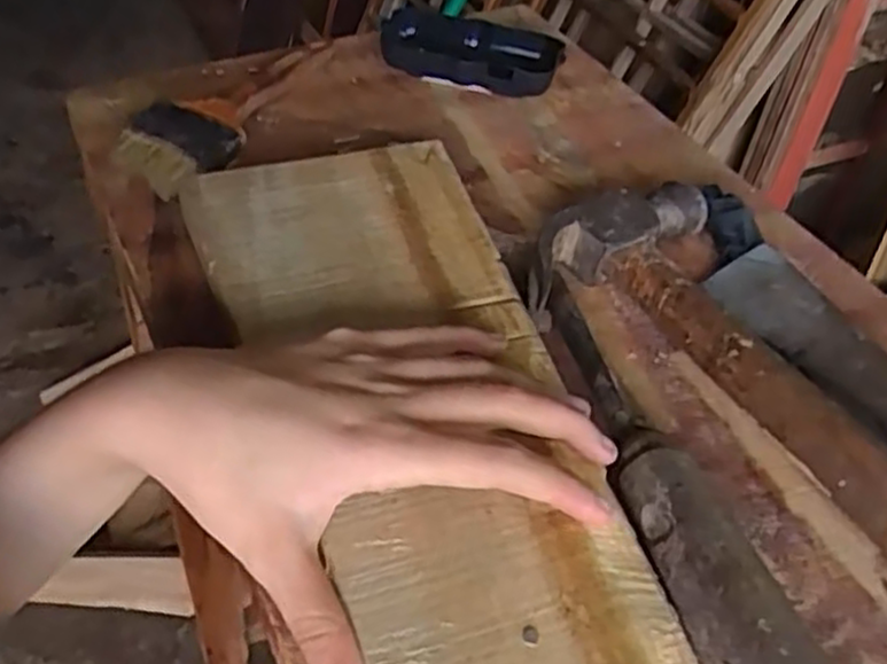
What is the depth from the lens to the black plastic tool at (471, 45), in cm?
51.6
